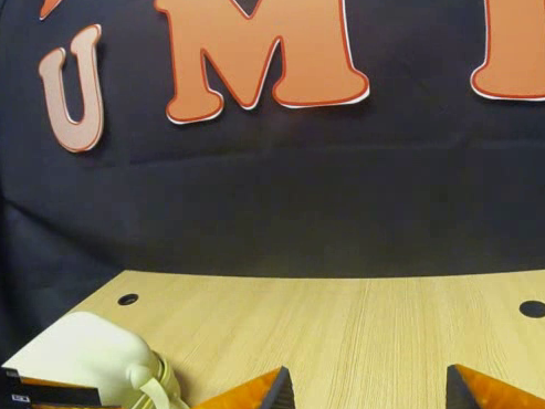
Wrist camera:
Along the viewing direction, how far away is point [530, 242]? Roughly is fine.
Roughly 49cm.

Can you estimate how far point [422, 296] is from point [275, 196]? Roughly is fine.
Roughly 32cm.

Tell me how far it is between point [206, 292] and point [530, 242]. Roughly is fine.
Roughly 64cm.

How far does point [206, 292] lie from the point of view of this shot? Roughly is fine.
Roughly 72cm.

How far into the scene is point [275, 196], counting from the camera? Roughly is fine.
Roughly 61cm.

How far would I have to move to get from point [182, 358] to point [517, 342] in a straight line? Roughly is fine.
Roughly 52cm.

